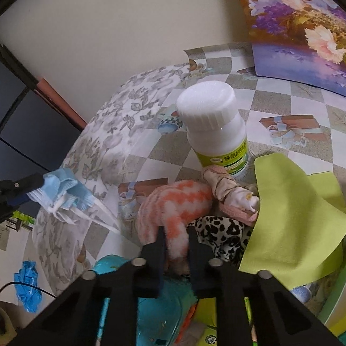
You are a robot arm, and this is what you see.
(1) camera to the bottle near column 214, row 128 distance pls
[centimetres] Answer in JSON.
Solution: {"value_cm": 11.9}
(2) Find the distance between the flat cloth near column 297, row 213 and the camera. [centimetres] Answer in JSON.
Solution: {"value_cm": 10.3}
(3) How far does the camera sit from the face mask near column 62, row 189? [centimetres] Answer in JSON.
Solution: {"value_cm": 14.5}
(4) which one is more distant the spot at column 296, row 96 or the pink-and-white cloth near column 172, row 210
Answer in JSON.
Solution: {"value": "spot at column 296, row 96"}
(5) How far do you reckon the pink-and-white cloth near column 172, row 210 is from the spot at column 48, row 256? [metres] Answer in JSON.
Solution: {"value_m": 0.371}
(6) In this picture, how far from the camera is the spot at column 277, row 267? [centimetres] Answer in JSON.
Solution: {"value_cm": 8.6}
